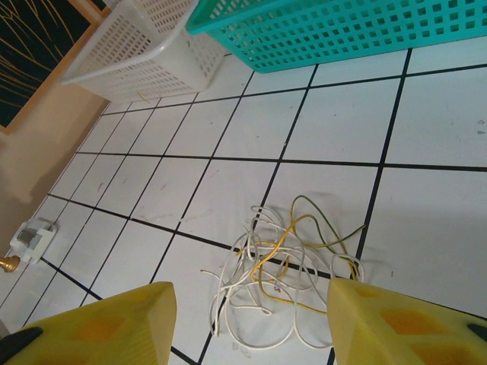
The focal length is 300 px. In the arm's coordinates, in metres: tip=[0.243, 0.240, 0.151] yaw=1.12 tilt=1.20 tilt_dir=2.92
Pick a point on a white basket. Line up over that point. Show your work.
White basket: pixel (145, 53)
Where the gripper would land: (364, 359)
Gap right in the image ≈ -0.155 m
Gap up in the image ≈ 0.334 m
Image right, in the arm's axes = (cos(yaw), sin(yaw)) = (cos(1.12), sin(1.12)) = (0.436, 0.900)
Image up, in the arm's axes = (-sin(yaw), cos(yaw)) = (-0.900, 0.436)
Move = gap right · image right + gap up · image up = -0.155 · (0.436, 0.900) + 0.334 · (-0.900, 0.436) = (-0.368, 0.006) m
Goal = tip + move = (0.243, 0.240) + (-0.368, 0.006) = (-0.125, 0.246) m
Distance to move = √((-0.368)² + 0.006²) = 0.368 m
Lined up before moving (within 0.02 m)? 0.368 ≥ 0.02, so no
